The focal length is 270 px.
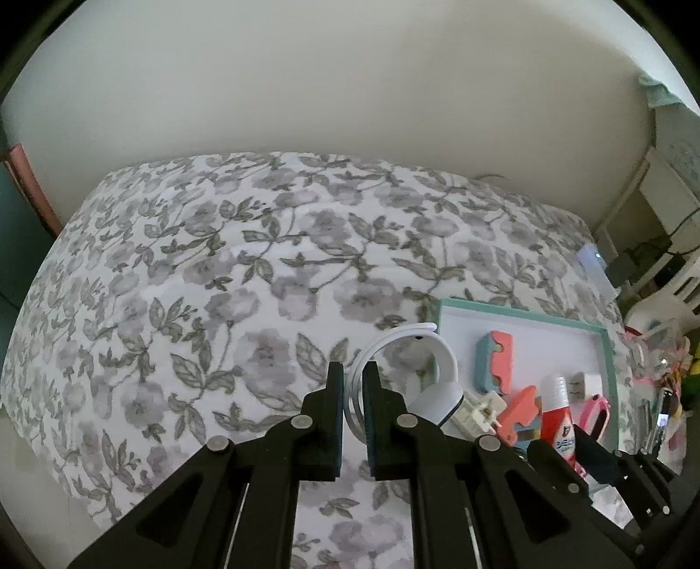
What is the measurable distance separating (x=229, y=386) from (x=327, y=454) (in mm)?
221

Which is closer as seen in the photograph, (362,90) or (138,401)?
(138,401)

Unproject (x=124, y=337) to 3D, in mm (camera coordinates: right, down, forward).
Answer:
(-299, 49, 264)

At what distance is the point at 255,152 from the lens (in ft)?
1.584

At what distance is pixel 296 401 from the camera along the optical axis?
0.248 meters

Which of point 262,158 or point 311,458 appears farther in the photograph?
point 262,158

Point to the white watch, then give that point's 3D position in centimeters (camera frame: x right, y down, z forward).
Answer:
(407,372), at (6.0, 7.4, 26.6)

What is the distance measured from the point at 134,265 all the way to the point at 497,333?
51.3 centimetres

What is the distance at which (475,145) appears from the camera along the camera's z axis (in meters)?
0.412

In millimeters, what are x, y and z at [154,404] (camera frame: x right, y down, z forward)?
(-219, 117, 229)

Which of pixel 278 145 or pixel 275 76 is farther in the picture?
pixel 278 145

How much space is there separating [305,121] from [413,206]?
27.3 centimetres

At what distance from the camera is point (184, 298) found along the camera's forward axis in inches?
11.73

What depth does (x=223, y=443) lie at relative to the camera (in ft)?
0.212

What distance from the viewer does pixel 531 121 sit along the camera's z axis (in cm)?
33.3

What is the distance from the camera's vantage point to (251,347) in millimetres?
272

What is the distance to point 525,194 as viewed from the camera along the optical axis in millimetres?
444

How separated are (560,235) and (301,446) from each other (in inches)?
22.00
